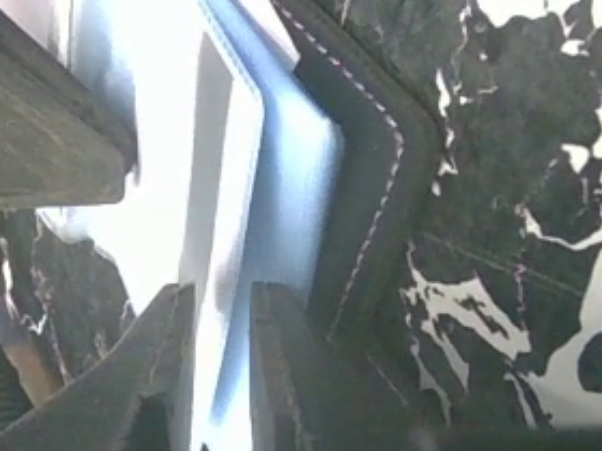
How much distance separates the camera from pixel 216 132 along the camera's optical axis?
145 millimetres

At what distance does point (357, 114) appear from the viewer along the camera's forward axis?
0.125 metres

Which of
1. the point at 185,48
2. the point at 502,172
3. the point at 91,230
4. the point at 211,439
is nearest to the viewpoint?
the point at 502,172

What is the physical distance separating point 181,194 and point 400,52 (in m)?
0.057

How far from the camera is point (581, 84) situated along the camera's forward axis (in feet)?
0.326

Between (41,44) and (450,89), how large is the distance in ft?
0.357

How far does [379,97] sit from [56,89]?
8.2cm

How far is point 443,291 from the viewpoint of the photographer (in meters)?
0.129

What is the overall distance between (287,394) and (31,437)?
0.026 metres

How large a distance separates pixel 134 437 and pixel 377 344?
0.211 ft

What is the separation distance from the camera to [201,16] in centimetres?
14.0

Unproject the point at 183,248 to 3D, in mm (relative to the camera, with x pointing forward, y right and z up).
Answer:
(171, -22, -4)

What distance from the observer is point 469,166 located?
117 mm

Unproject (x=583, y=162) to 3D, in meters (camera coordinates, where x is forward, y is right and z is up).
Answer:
(0.102, 0.030, 0.007)

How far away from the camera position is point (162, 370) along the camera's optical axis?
110 millimetres

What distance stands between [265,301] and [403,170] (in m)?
0.027

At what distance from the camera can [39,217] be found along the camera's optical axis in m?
0.282

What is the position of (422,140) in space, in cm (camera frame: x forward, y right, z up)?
(12.1, 1.5, 1.1)

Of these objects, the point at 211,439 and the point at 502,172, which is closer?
the point at 502,172

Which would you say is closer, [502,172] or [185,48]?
[502,172]

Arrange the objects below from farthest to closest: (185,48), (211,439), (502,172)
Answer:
(211,439), (185,48), (502,172)

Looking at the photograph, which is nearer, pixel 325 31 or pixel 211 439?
pixel 325 31

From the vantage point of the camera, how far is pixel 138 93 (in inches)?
6.58
